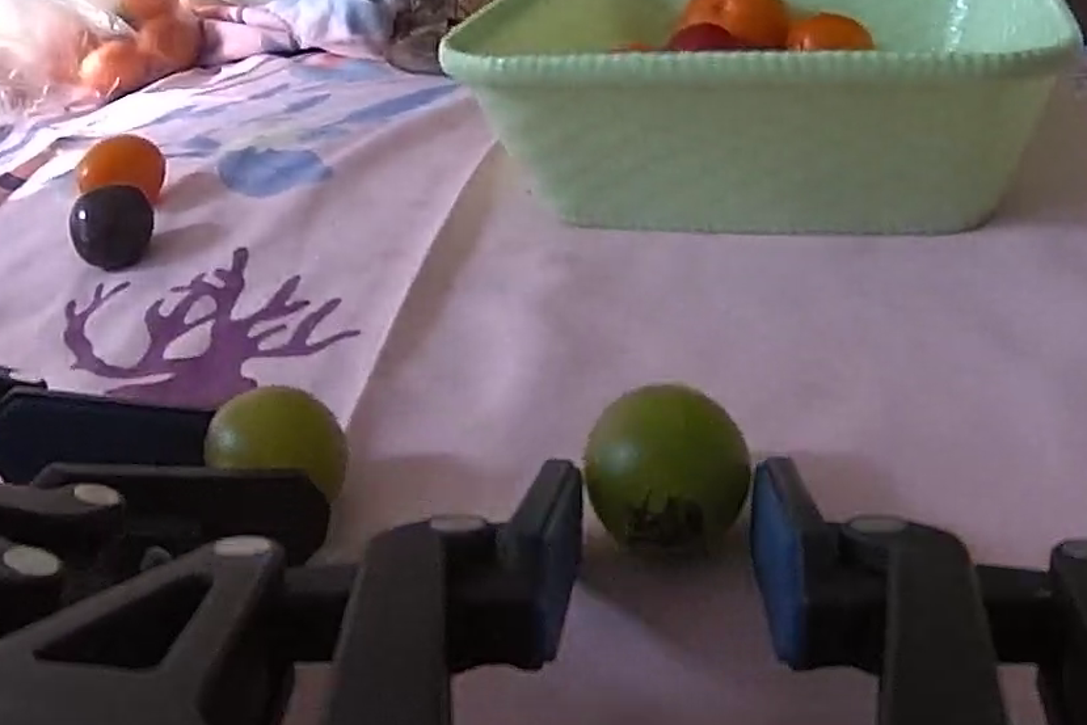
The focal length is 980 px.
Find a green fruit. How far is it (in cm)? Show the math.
Pixel: (665, 462)
Opposite edges: (667, 384), (667, 553)
Span in the image = 553 - 384 = 169 px
True span ~ 2.6 cm
Depth = focal length * true span / span in the image = 980 * 2.6 / 169 = 15.1 cm
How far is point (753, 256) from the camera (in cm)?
25.1
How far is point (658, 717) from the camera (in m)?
0.136
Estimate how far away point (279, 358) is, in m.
0.228
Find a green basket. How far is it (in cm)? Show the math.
Pixel: (905, 135)
Opposite edges: (467, 85), (1053, 85)
Span in the image = 1053 - 467 = 586 px
True span ~ 14.7 cm
Depth = focal length * true span / span in the image = 980 * 14.7 / 586 = 24.6 cm
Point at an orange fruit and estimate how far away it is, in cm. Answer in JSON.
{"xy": [126, 160], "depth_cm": 31.3}
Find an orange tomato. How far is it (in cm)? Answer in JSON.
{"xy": [745, 5], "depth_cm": 34.8}
